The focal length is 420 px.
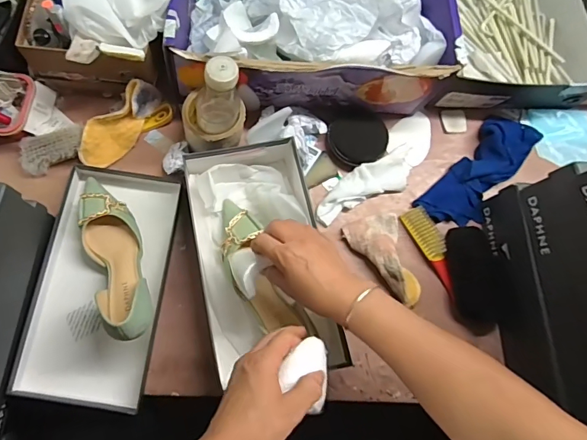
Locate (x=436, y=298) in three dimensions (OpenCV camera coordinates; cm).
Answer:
(19.9, 10.9, 66.7)

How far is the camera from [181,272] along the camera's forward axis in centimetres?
60.8

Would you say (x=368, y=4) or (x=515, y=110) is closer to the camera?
(x=368, y=4)

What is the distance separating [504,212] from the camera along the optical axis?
647mm

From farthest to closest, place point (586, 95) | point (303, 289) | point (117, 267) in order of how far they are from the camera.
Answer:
point (586, 95)
point (117, 267)
point (303, 289)

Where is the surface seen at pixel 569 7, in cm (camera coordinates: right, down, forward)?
(44.9, -35.5, 73.9)

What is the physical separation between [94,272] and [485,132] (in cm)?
63.2

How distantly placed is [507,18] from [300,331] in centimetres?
66.9

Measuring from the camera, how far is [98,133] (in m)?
0.59

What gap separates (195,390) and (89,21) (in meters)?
0.51

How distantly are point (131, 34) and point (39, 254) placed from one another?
1.072ft

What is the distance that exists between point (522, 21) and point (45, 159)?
82.6 cm

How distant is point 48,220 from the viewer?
53.5cm

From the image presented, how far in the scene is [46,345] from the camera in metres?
0.54

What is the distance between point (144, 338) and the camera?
1.785 feet

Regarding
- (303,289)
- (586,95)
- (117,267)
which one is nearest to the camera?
(303,289)

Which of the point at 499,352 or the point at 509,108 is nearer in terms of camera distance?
the point at 499,352

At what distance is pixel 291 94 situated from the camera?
0.63m

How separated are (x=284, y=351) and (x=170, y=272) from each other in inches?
9.95

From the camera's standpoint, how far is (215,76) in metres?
0.47

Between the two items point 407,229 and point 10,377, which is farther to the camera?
point 407,229

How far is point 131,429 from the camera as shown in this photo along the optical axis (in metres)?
0.65

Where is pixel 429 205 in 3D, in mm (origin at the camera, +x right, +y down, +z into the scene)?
(200, -26, 681)
